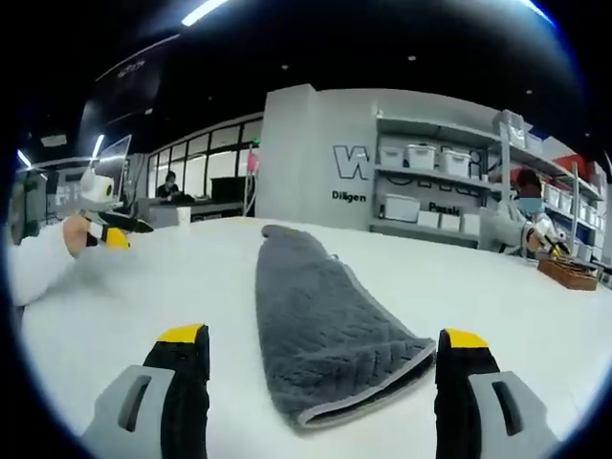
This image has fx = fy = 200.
1. Point column 251, row 214 — depth?
3.00 m
2. Which sits further from the lens, point column 273, row 126 or point column 391, row 315?
point column 273, row 126
3. Compared to point column 284, row 195, how much farther from the lens is point column 207, row 154?
1.15 m
4. Out of point column 455, row 136 and point column 331, row 132, which is closer in?
point column 455, row 136
5. Tell me the distance between point column 251, row 214 and point column 455, row 136.
3.03 m
6. Could you tell me how far apart point column 391, row 315 and point column 273, row 126 really are?
3.05 m
